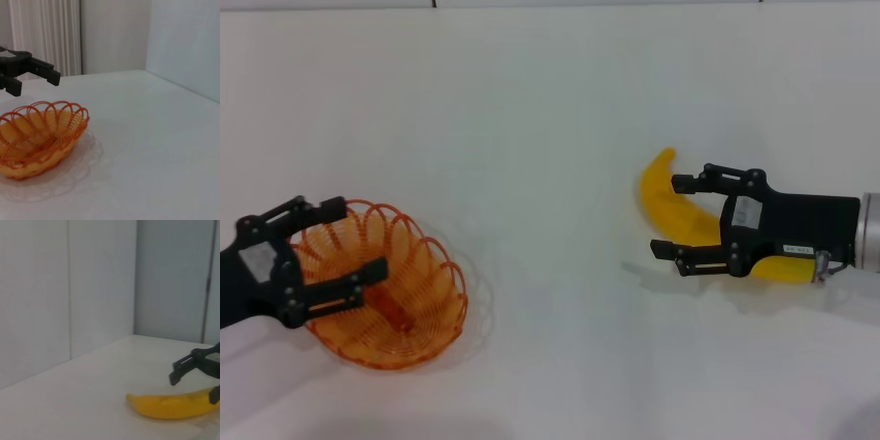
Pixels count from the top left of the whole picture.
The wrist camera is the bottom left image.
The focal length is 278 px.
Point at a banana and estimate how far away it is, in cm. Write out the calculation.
Pixel: (167, 407)
Opposite edges: (177, 394), (178, 419)
Span in pixels = sqrt((178 - 177)^2 + (419 - 394)^2) = 25 px
Physical span: about 4.0 cm
Depth = focal length * physical span / span in pixels = 278 * 4.0 / 25 = 44.5 cm
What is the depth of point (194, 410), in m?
0.460
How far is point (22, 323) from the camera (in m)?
0.587
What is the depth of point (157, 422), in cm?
44.4
